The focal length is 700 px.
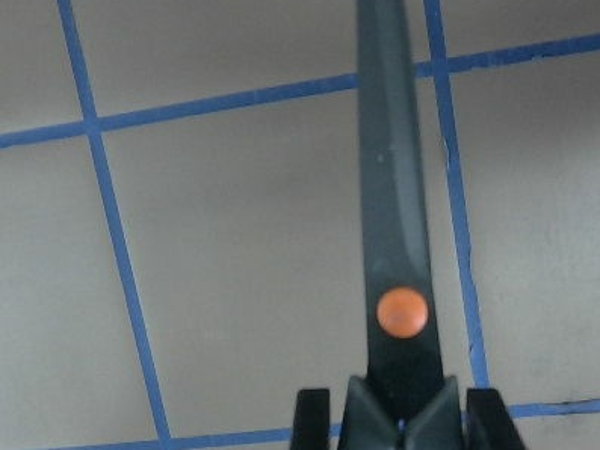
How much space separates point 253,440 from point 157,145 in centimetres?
21.9

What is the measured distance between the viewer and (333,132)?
45.8 cm

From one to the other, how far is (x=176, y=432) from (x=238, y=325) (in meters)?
0.096

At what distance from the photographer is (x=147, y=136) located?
481 millimetres

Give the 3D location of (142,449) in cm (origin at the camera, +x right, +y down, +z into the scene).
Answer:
(-11.5, 16.5, 52.3)

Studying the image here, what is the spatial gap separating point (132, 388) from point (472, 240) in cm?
26.5

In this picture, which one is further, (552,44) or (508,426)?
(552,44)

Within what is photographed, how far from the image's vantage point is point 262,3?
452 millimetres

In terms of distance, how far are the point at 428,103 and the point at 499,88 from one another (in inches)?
1.78

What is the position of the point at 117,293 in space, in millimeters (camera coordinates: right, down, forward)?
(-129, 49, 505)

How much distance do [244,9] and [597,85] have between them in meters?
0.229

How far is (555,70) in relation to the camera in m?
0.427

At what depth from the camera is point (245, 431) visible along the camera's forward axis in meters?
0.505

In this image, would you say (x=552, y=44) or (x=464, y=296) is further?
(x=464, y=296)

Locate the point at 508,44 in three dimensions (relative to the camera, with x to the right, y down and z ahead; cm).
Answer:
(13.0, -11.3, 42.9)

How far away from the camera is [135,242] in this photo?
49.5 centimetres

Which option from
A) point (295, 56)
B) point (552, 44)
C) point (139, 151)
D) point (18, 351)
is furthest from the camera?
point (18, 351)

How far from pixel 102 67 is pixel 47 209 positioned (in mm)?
107

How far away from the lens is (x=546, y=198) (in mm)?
440

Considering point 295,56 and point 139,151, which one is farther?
point 139,151

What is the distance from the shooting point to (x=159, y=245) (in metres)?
0.492

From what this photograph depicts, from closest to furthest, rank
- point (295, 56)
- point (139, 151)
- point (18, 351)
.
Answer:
point (295, 56) → point (139, 151) → point (18, 351)

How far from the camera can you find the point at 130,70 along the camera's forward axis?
475mm
